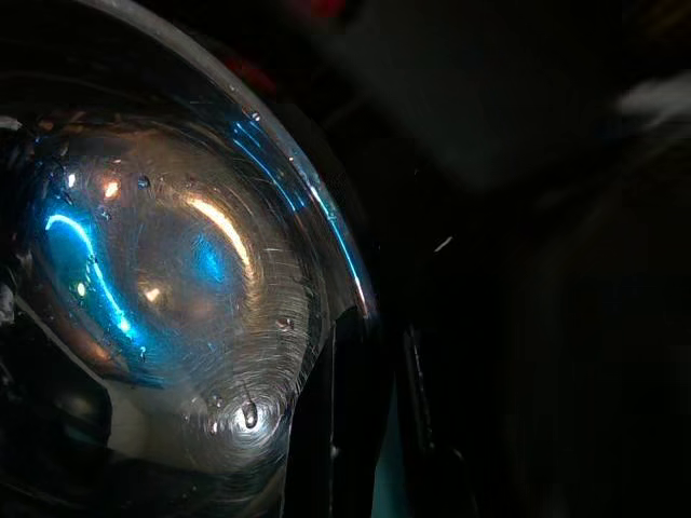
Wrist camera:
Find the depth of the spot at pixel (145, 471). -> 15.8 centimeters
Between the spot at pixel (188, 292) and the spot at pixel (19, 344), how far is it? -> 6.9 centimeters
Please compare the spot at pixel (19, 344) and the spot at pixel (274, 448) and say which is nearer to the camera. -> The spot at pixel (274, 448)
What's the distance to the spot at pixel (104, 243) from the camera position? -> 14.1 centimeters
